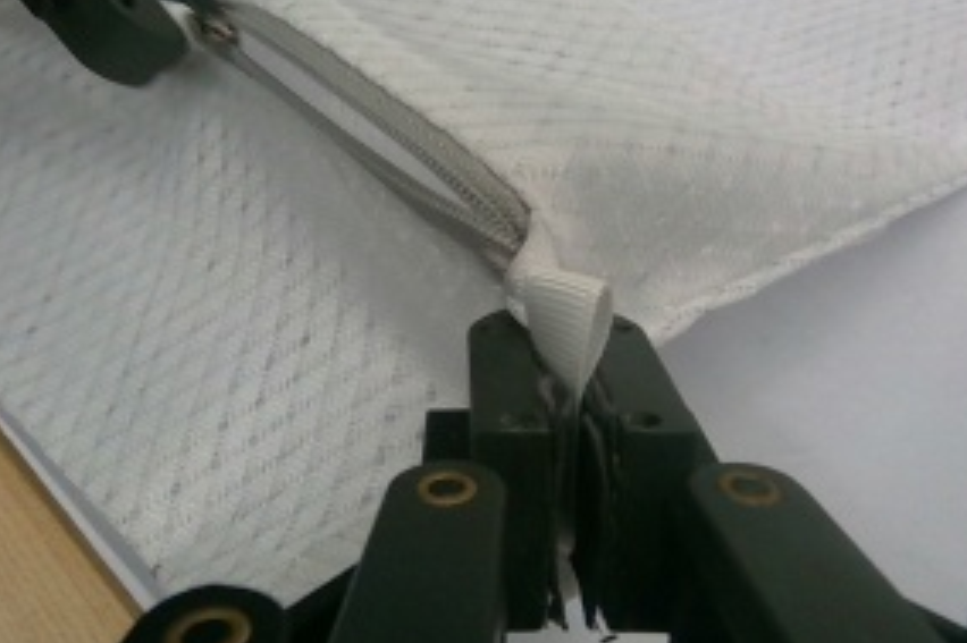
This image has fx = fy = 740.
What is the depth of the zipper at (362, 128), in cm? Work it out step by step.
True size ≈ 1.3 cm
Edges: (348, 147), (388, 96)
Apparent size = √((388 - 348)² + (147 - 96)²) = 65 px
Depth = focal length × true size / apparent size = 740 × 1.3 / 65 = 14.8 cm
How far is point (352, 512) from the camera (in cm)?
13.2
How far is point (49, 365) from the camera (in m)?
0.151
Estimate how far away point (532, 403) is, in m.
0.082
